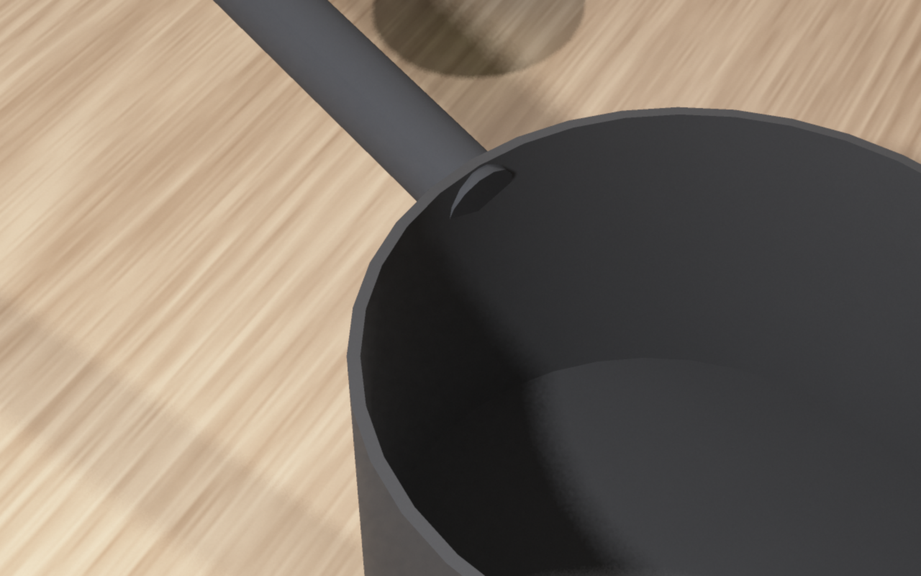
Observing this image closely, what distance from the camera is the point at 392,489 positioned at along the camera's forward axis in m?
0.319

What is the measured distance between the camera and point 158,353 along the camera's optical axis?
0.471 m

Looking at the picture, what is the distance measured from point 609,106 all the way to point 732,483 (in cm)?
17.1

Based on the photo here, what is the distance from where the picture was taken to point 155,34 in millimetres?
581

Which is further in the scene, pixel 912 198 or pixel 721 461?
pixel 721 461

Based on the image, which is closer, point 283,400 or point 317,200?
point 283,400

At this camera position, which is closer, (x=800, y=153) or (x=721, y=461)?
(x=800, y=153)

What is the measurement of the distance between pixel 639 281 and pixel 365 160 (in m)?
0.128

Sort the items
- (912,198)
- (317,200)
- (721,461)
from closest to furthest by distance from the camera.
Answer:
(912,198), (721,461), (317,200)

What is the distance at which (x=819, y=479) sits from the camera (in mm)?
438

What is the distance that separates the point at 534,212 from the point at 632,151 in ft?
0.099

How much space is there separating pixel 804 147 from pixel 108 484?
21.0cm

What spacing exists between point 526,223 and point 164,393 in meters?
0.123

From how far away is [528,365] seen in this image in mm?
456

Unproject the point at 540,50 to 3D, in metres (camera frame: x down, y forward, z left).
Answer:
(-0.087, 0.580, -0.029)

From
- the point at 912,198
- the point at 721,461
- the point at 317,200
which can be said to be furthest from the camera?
the point at 317,200

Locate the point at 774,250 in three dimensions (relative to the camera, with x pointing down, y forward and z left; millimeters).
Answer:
(-10, 432, -86)

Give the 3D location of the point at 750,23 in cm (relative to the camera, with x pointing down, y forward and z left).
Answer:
(-10.0, 59.5, -11.0)

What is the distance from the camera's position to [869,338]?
1.419 feet

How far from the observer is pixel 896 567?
0.418 m

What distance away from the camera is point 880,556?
1.379ft

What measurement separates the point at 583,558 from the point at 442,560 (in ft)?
0.385

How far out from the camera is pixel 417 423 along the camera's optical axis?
16.79 inches
